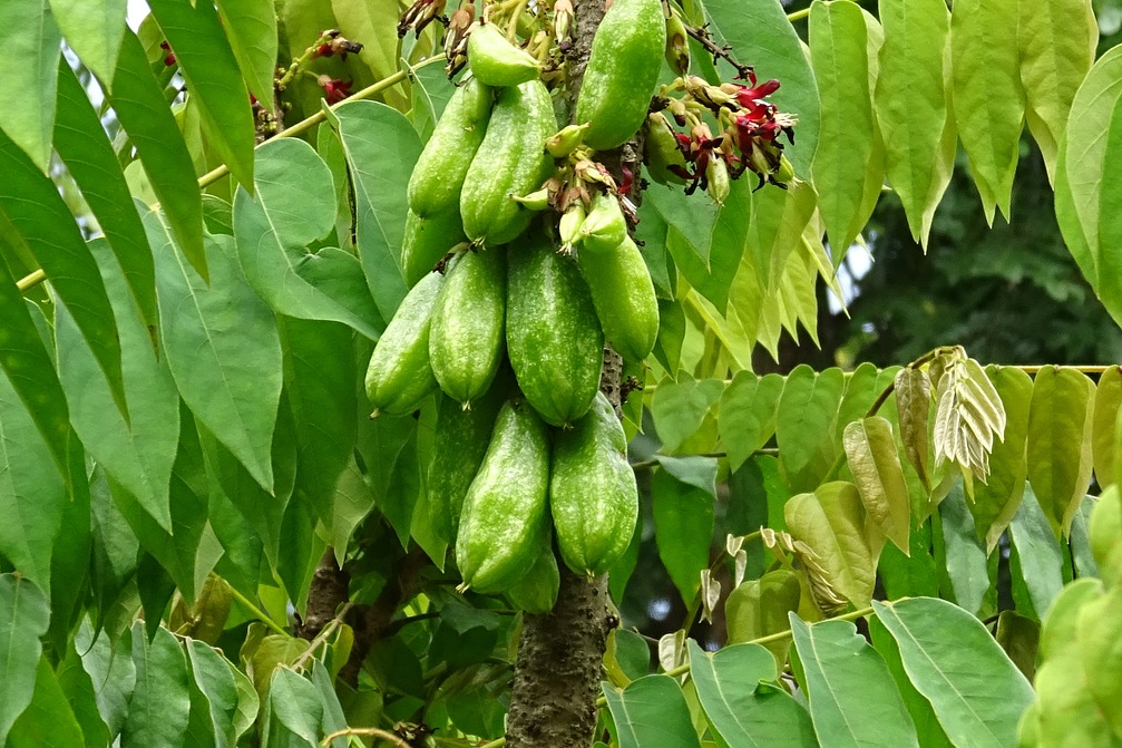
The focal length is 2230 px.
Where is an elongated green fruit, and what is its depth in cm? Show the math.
Location: (552, 330)
Edges: (534, 233), (567, 423)
Apparent size = √((567 - 534)² + (423 - 233)²) = 193 px
Physical size ≈ 5.4 cm
Depth = focal length · physical size / apparent size = 2230 · 5.4 / 193 = 62.4 cm
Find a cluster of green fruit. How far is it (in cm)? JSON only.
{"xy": [529, 307], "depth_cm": 62.9}
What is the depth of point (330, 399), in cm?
68.3
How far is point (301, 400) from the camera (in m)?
0.683
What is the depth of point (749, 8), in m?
0.733
